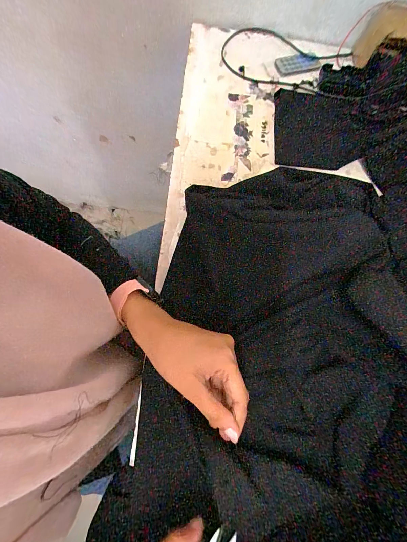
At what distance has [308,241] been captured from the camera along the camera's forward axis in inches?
13.60

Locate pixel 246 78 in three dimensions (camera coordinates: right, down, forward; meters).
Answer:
(0.075, -0.335, 0.440)

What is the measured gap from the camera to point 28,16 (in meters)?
0.222

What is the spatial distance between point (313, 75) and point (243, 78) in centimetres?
12.4

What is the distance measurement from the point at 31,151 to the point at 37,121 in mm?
60

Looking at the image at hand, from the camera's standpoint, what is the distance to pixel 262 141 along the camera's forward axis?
1.370 ft

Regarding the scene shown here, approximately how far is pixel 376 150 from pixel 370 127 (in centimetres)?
4.1

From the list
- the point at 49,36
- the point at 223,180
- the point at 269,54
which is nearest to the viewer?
the point at 49,36

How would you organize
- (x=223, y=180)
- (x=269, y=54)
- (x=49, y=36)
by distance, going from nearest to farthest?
(x=49, y=36)
(x=223, y=180)
(x=269, y=54)

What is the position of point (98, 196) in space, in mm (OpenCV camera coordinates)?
(-202, -144, 485)

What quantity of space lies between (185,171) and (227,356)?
292 millimetres

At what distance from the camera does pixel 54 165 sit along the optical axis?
0.428 meters

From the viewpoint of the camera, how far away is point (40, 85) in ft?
1.004

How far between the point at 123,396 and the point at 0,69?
0.405 m

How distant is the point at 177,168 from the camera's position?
39.6cm

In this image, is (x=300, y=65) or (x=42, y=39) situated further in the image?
(x=300, y=65)

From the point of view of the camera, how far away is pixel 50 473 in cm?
17.4

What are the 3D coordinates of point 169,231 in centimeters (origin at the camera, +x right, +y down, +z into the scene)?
(-4.9, -5.7, 36.5)

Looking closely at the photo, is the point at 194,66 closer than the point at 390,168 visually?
No

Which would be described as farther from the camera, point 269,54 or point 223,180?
point 269,54

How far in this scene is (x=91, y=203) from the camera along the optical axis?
0.497 m

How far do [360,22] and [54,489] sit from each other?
0.747 metres

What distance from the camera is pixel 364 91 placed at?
425mm
